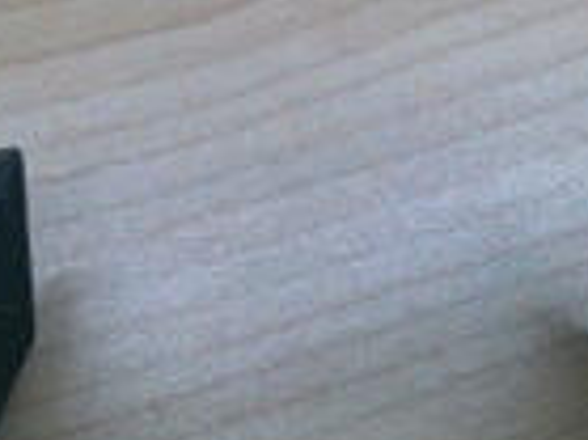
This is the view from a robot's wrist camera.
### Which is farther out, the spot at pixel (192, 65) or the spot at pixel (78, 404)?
The spot at pixel (192, 65), I'd say.

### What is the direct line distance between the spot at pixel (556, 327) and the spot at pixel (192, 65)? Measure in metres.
Just about 0.06 metres.

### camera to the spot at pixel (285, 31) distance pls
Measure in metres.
About 0.13 metres from the camera.

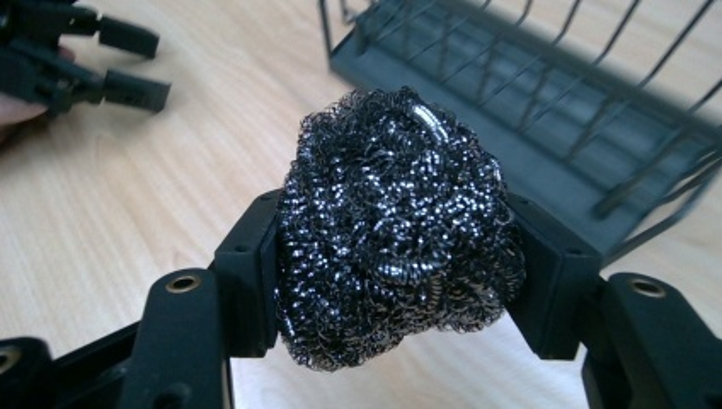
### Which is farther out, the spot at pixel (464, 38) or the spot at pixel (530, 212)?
The spot at pixel (464, 38), I'd say.

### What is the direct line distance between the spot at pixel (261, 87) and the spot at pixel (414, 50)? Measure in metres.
Just about 0.12 metres.

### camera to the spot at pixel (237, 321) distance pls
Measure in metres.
About 0.07 metres from the camera.

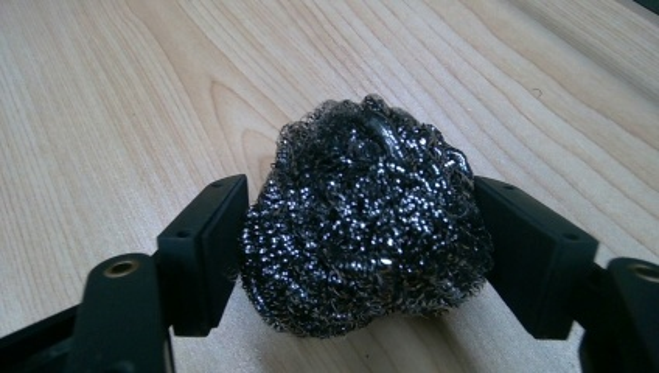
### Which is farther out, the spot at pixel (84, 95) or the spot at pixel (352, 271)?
The spot at pixel (84, 95), I'd say.

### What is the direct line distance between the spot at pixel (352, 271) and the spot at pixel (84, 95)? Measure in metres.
Just about 0.15 metres.

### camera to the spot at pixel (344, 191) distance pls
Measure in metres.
About 0.07 metres from the camera.

